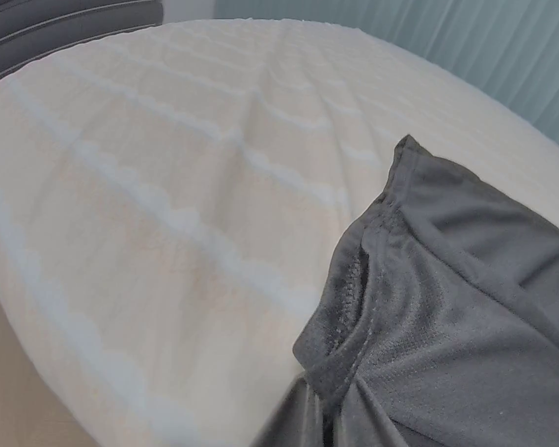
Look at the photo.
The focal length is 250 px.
(1) Depth estimate for the surface at 297,70, please.
Solution: From the lens, the surface at 297,70 is about 337mm away.
(2) Tell me if the surface at 395,131 is farther away than the surface at 401,90. Answer yes or no.
Solution: No.
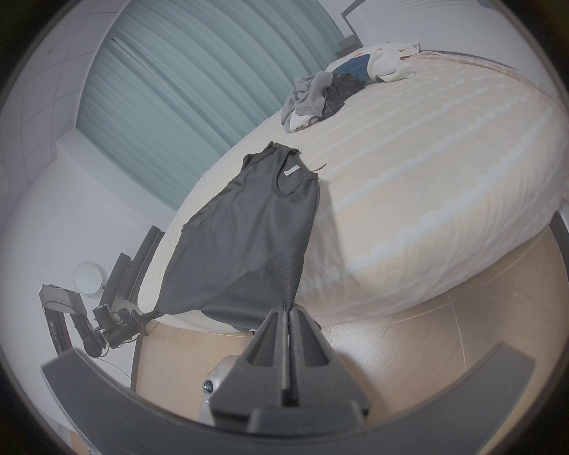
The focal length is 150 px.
(3) Depth estimate for the surface at 398,263, please.
Solution: From the lens, the surface at 398,263 is about 129mm away.
(4) Tell me if the surface at 414,207 is farther away than the surface at 396,125. Answer yes or no.
Solution: No.
